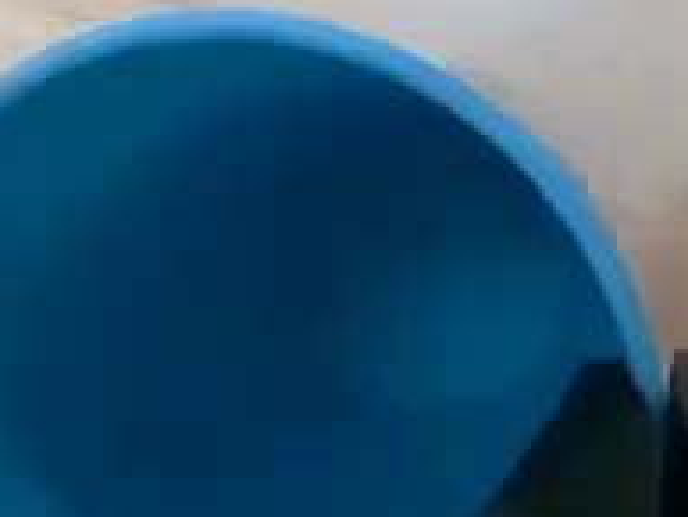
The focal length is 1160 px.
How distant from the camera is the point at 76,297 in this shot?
0.467 ft

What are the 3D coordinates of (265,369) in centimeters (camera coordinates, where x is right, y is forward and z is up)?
(-1.0, 16.6, -1.5)

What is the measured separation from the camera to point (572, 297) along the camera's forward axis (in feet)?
0.555

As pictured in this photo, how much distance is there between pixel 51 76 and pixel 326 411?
0.072 m

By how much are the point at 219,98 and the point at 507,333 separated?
5.9cm

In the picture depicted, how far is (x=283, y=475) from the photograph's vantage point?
15.9 cm

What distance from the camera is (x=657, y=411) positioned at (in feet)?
0.297

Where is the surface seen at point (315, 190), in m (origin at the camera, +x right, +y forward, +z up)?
(-0.003, 0.166, 0.010)

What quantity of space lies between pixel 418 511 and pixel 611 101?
11.0cm

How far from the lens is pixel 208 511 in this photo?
15.0 centimetres

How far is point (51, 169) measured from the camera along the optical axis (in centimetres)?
13.0

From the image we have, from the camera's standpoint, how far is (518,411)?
6.75 inches

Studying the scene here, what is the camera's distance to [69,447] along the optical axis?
0.461 feet

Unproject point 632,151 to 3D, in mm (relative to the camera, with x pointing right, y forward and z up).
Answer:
(60, 233, 22)

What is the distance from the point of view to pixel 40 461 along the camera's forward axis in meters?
0.137
